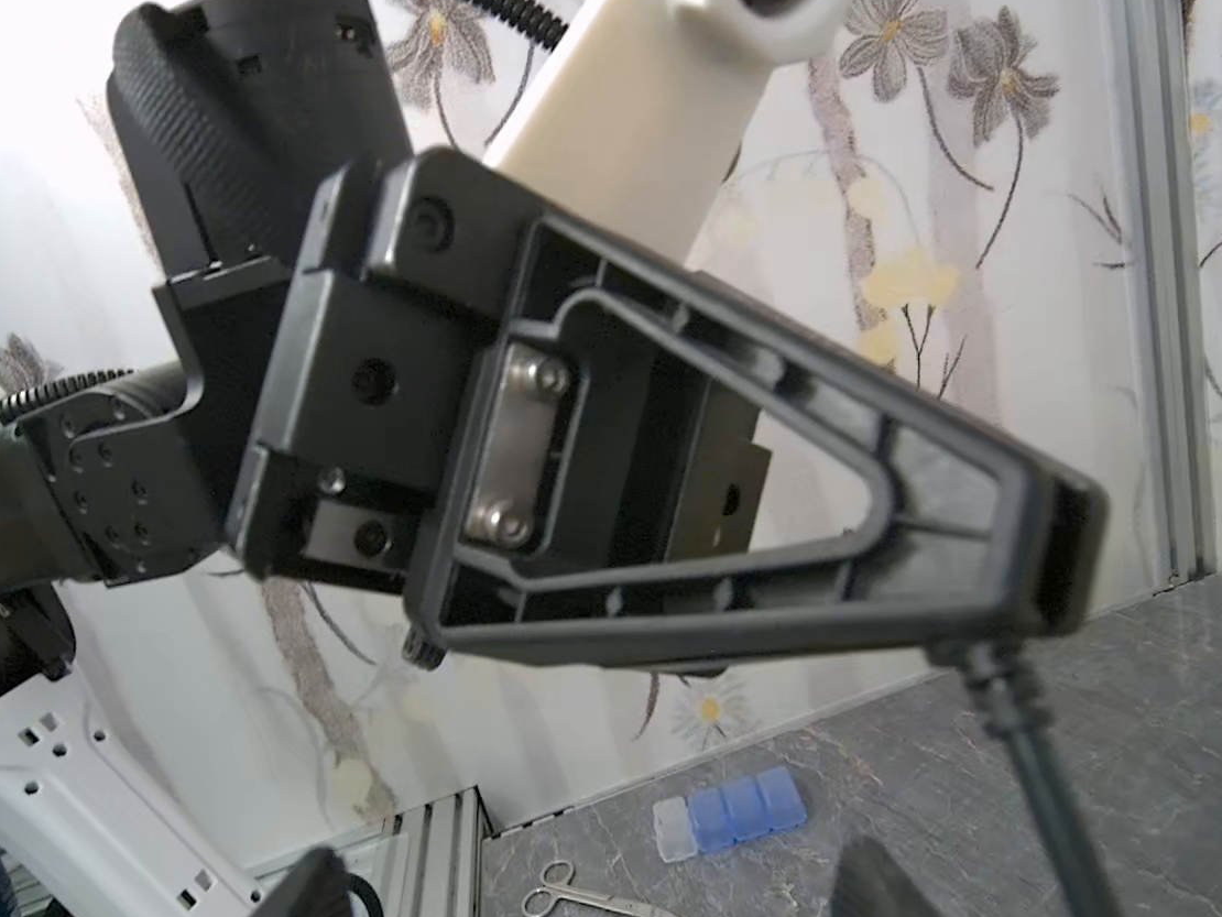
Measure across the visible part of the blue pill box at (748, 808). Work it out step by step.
True size ~ 12.0 cm
Opposite edges: (654, 837), (801, 793)
Size in the image = sqrt((801 - 654)**2 + (837 - 793)**2) = 153 px
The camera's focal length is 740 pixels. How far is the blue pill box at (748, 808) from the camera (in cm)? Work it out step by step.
Distance from the camera = focal length * true size / size in the image = 740 * 12.0 / 153 = 58.0 cm
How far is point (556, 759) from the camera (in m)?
0.73
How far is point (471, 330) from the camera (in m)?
0.12
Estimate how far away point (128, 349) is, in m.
0.61
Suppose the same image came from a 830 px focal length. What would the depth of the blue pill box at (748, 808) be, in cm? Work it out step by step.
Distance from the camera = focal length * true size / size in the image = 830 * 12.0 / 153 = 65.1 cm
